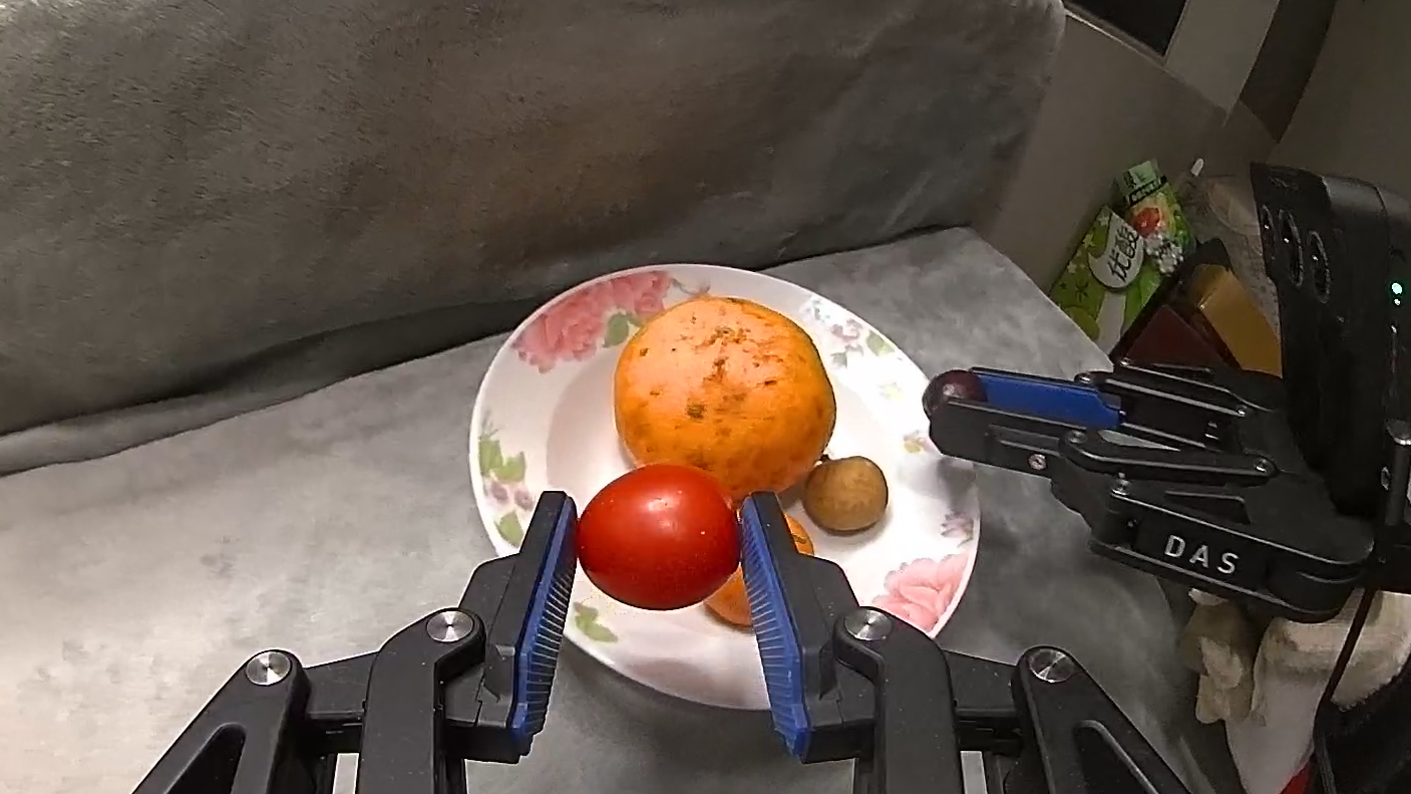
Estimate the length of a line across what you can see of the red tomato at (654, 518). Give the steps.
True span ≈ 2.9 cm
Opposite edges: (650, 465), (663, 611)
Apparent span = √((663 - 650)² + (611 - 465)²) = 147 px
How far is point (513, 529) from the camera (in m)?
0.169
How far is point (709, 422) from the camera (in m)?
0.178
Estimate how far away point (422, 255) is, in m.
0.203
